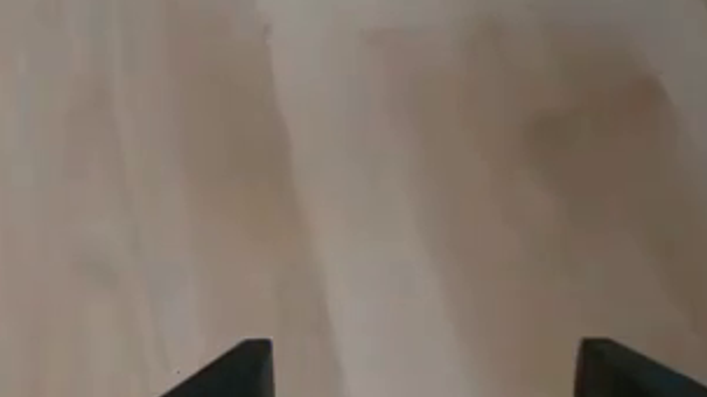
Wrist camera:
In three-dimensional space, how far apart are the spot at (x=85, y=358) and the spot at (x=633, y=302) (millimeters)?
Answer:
about 215 mm
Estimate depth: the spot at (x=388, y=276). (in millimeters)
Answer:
about 304 mm
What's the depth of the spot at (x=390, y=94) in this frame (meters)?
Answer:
about 0.36 m
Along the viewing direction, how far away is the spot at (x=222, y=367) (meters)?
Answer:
about 0.09 m
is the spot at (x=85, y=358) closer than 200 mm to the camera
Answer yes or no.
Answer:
no
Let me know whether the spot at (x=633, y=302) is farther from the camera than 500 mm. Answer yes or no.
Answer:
no
